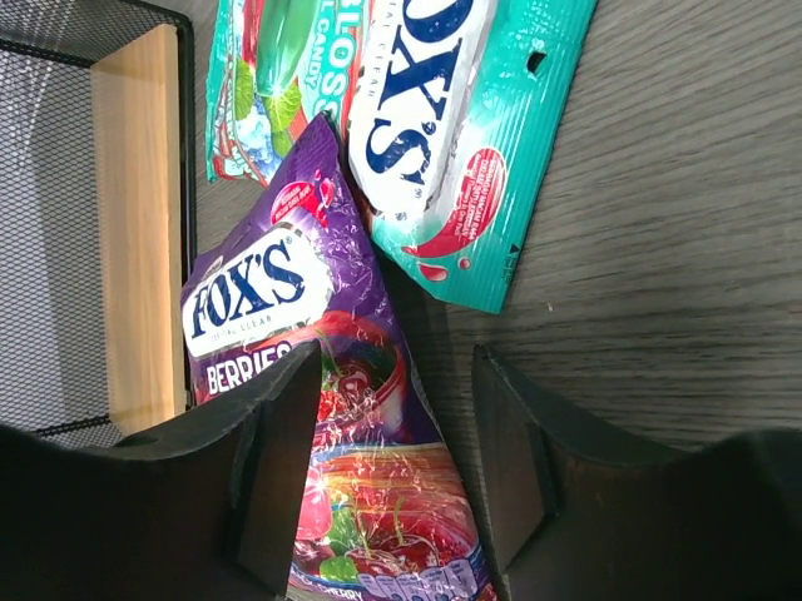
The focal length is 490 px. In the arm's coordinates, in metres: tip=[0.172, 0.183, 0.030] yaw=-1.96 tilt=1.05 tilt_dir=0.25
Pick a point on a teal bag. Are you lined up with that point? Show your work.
Teal bag: pixel (426, 125)
Going straight down, the gripper lands at: (393, 359)
Offset right in the image ≈ 0.015 m
Offset up in the image ≈ 0.066 m
Image right, in the arm's axes = (cos(yaw), sin(yaw)) = (cos(-1.96), sin(-1.96)) = (-0.379, -0.925)
Image up, in the arm's axes = (-sin(yaw), cos(yaw)) = (0.925, -0.379)
Move = offset right × image right + offset up × image up = 0.015 × (-0.379, -0.925) + 0.066 × (0.925, -0.379) = (0.055, -0.039) m
Goal = tip + move = (0.172, 0.183) + (0.055, -0.039) = (0.227, 0.144) m
Distance to move = √(0.055² + (-0.039)²) = 0.067 m
Lined up (within 0.02 m)? 0.067 ≥ 0.02, so no
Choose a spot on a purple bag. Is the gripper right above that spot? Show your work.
Purple bag: pixel (288, 313)
Going straight down, the gripper lands at: (393, 359)
Offset right in the image ≈ -0.031 m
Offset up in the image ≈ 0.012 m
Image right, in the arm's axes = (cos(yaw), sin(yaw)) = (cos(-1.96), sin(-1.96)) = (-0.379, -0.925)
Image up, in the arm's axes = (-sin(yaw), cos(yaw)) = (0.925, -0.379)
Move = offset right × image right + offset up × image up = -0.031 × (-0.379, -0.925) + 0.012 × (0.925, -0.379) = (0.023, 0.024) m
Goal = tip + move = (0.172, 0.183) + (0.023, 0.024) = (0.195, 0.207) m
Distance to move = √(0.023² + 0.024²) = 0.033 m
Lined up (within 0.02 m)? 0.033 ≥ 0.02, so no
